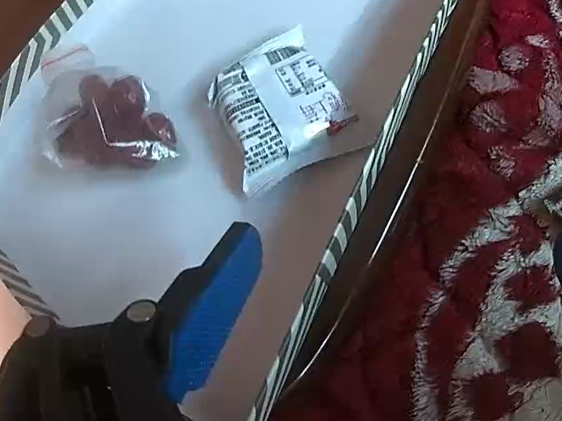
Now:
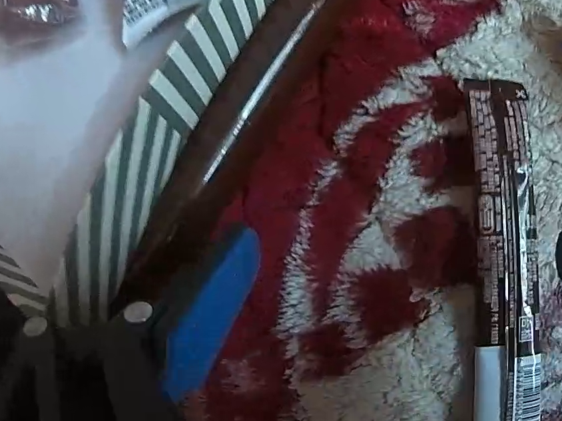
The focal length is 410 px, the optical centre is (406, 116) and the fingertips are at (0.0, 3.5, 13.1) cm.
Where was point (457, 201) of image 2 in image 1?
[542, 317]
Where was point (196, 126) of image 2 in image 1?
[334, 276]
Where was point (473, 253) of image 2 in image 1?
[555, 354]
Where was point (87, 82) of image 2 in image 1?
[201, 221]
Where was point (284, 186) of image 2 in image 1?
[401, 313]
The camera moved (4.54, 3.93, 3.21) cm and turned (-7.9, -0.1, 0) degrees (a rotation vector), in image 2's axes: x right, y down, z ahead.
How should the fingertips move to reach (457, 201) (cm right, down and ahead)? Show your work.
In image 1: (542, 317)
Lens distortion: too large to triangulate
Depth by eye ≈ 14.8 cm
Right of the camera = (x - centre x) · depth / focal length = (457 - 406) · 14.8 / 410 = 1.8 cm
Down from the camera = (y - centre y) · depth / focal length = (201 - 116) · 14.8 / 410 = 3.1 cm
Offset = (right, down, depth) - fingertips = (1.8, 3.1, 14.8) - (0.0, 3.5, 13.1) = (1.8, -0.4, 1.7) cm
Between the fingers? no
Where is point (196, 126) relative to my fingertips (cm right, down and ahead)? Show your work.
In image 1: (334, 276)
Lens distortion: too large to triangulate
Depth by eye ≈ 13.4 cm
Right of the camera ≈ -7.6 cm
Down from the camera ≈ 0.4 cm
Offset = (right, down, depth) - fingertips = (-7.6, 0.4, 13.4) - (0.0, 3.5, 13.1) = (-7.6, -3.1, 0.3) cm
Between the fingers? no
